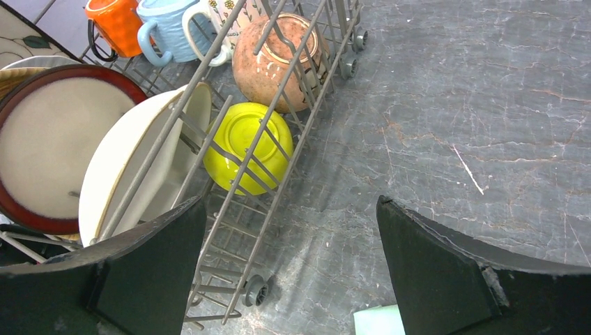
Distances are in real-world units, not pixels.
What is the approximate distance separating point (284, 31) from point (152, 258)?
31.7 centimetres

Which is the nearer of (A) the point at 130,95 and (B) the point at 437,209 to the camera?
(B) the point at 437,209

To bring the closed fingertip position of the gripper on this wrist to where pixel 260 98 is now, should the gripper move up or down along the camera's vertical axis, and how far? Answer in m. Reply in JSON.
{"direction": "up", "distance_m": 0.102}

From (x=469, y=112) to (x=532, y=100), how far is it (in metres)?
0.070

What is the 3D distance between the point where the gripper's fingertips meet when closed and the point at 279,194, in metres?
0.165

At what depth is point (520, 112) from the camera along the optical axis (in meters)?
0.361

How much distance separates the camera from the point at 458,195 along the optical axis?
0.346 m

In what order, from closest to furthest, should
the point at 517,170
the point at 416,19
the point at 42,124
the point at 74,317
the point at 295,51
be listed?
the point at 74,317, the point at 295,51, the point at 42,124, the point at 517,170, the point at 416,19

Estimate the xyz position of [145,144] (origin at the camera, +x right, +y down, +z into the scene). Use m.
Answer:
(-0.112, -0.018, 0.225)

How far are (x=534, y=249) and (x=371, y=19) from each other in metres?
0.389

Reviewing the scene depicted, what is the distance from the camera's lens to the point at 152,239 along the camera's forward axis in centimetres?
9.3

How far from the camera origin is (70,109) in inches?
13.18

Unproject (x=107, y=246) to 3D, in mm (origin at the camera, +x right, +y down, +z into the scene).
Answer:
(-54, 22, 86)

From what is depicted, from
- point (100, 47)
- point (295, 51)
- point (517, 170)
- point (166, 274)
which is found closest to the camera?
point (166, 274)

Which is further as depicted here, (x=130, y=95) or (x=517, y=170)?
(x=130, y=95)

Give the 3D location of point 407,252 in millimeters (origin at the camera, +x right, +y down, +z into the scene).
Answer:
(42, 31, 110)

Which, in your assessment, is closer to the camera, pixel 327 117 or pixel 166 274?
pixel 166 274

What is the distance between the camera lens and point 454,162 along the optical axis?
0.362 meters

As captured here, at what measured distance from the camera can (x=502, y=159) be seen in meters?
0.347

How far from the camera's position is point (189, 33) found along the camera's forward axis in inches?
16.09

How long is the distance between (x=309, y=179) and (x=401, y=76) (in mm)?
198

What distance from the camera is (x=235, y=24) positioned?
0.400 meters

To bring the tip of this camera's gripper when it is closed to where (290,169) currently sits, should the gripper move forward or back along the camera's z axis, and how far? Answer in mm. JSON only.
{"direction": "forward", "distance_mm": 172}

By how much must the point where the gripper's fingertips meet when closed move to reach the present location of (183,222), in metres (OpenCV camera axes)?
(-0.042, 0.004, -0.031)

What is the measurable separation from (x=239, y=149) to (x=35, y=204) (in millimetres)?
235

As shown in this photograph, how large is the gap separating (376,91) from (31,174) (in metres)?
0.429

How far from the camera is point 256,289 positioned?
329 mm
